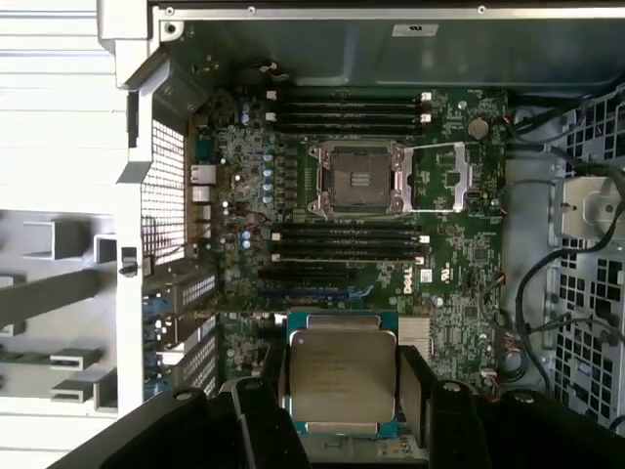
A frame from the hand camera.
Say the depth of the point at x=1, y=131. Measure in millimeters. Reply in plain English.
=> The point at x=1, y=131 appears at a camera distance of 412 millimeters.
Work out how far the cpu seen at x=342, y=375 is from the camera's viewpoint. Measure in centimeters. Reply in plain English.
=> From where the picture was taken, the cpu seen at x=342, y=375 is about 15.6 centimeters away.
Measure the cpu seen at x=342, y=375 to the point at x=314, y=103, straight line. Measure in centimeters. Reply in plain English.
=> The real-world distance between the cpu seen at x=342, y=375 and the point at x=314, y=103 is approximately 29.6 centimeters.
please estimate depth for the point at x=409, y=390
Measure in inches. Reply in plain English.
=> The point at x=409, y=390 lies at roughly 5.4 inches from the camera.
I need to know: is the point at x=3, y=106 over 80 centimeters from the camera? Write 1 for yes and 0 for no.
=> 0
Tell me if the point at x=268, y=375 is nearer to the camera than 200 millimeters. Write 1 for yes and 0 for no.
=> 1
